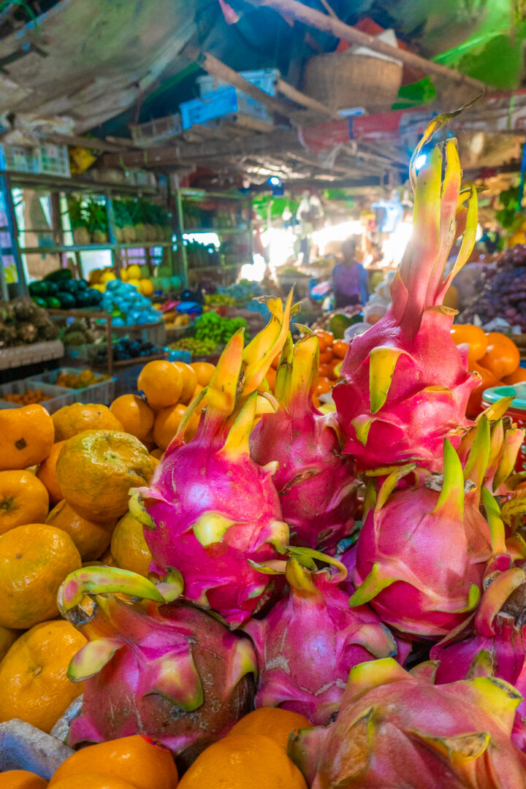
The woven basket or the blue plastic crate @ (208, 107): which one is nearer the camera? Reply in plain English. The woven basket is closer to the camera.
